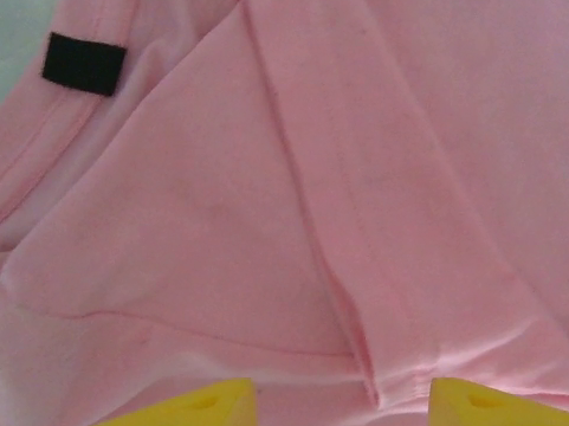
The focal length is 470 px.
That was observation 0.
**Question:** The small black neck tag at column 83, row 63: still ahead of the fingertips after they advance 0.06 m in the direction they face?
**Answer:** yes

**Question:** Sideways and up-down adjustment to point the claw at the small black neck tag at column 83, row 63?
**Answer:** left 0.082 m, then up 0.055 m

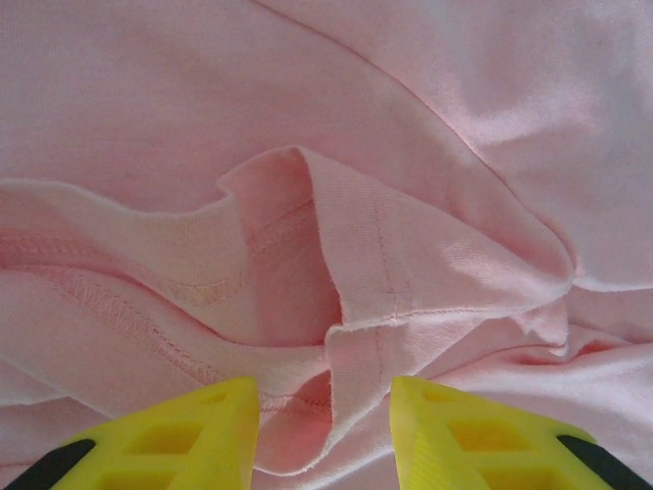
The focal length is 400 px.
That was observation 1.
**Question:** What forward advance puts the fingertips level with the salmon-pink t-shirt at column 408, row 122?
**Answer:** about 0.051 m

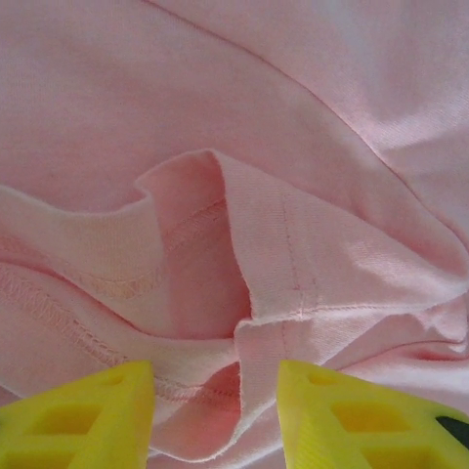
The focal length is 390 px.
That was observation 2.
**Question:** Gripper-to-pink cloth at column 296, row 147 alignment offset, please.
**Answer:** right 0.025 m, then up 0.045 m

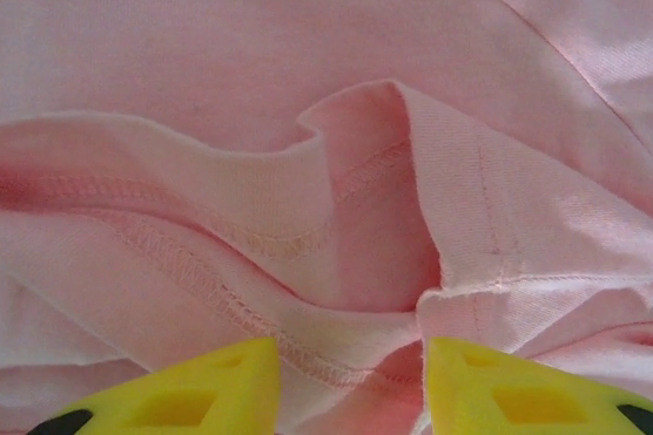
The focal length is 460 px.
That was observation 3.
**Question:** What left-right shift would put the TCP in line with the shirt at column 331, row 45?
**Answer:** left 0.005 m

